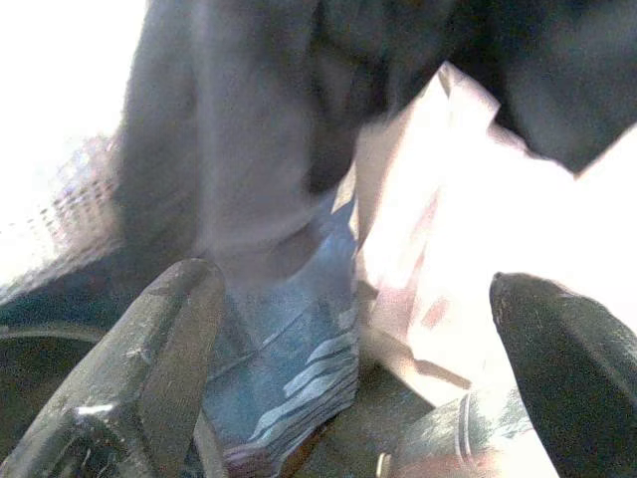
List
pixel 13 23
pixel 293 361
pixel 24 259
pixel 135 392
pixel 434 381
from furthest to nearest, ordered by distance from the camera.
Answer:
1. pixel 434 381
2. pixel 293 361
3. pixel 24 259
4. pixel 13 23
5. pixel 135 392

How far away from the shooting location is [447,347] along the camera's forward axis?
0.571m

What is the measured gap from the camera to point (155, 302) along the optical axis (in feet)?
0.240

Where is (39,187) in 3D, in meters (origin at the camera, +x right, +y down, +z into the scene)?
(-0.149, -0.027, 0.211)

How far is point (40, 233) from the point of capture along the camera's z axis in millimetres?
232

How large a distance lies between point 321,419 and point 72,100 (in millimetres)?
652

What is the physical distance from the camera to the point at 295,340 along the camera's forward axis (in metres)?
0.543

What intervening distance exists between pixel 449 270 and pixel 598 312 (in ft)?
1.518

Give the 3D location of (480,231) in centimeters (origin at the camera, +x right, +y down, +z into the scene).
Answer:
(18.7, -0.9, 47.2)

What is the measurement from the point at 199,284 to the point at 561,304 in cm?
7.2

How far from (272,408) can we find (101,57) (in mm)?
519

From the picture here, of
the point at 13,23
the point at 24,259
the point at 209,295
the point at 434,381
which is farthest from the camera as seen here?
the point at 434,381

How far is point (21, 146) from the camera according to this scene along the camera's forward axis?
0.623 ft

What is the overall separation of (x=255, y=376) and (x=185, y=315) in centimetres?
48.0

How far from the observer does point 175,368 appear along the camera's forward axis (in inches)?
2.71

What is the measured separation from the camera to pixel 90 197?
0.238 m

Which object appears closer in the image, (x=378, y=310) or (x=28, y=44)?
(x=28, y=44)

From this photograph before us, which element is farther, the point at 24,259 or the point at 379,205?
the point at 379,205

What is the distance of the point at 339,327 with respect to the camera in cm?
61.9

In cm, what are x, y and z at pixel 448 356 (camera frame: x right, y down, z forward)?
(18.2, 16.8, 57.6)

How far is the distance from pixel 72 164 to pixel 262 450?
0.555 metres

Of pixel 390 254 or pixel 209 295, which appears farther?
pixel 390 254

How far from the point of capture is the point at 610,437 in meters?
0.064
